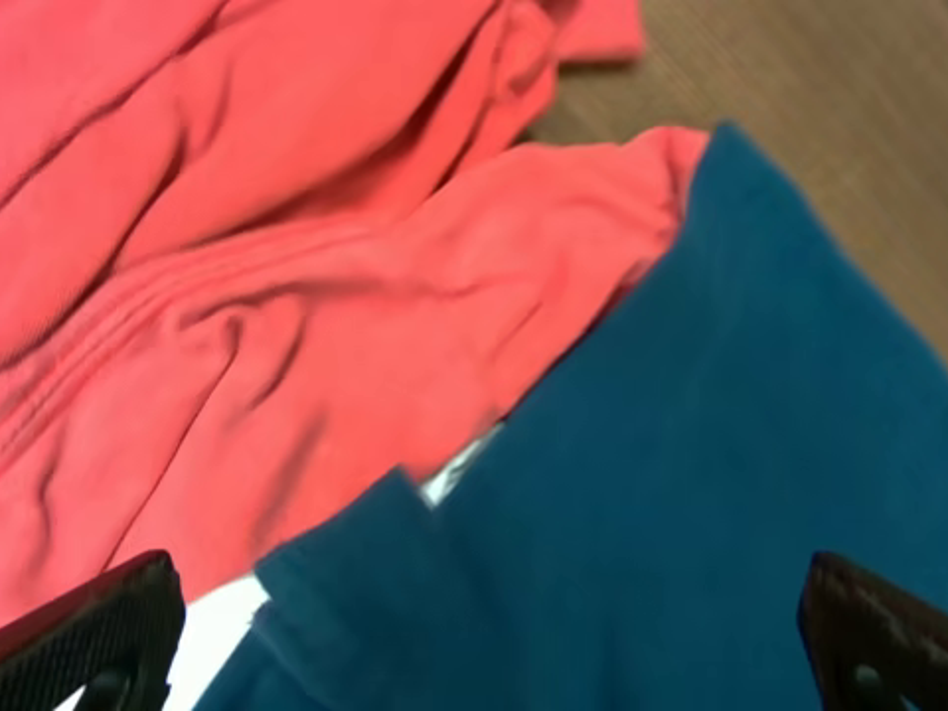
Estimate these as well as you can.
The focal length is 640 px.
(1) In this wrist-cam shot, is the red garment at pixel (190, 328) on the left or the right side of the fingers? Reply in plain English.
Solution: The side of the gripper that the red garment is on is the left.
(2) How far do the arm's fingertips sit from the blue cloth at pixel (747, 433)? Reply in plain English.
Solution: The blue cloth is located 0.167 meters from the end effector's fingertips.
(3) Along the approach vector, what's the offset from the TCP to the red garment? Reply in plain English.
Solution: Counting only the direction the gripper points, the red garment is ahead of the jaw tips by 0.070 meters.
(4) Report the red garment's offset above or below the gripper's aim line in the end effector's frame. Reply in plain English.
Solution: From the hand camera's perspective, the red garment is offset from the gripper centerline by 0.011 meters up.
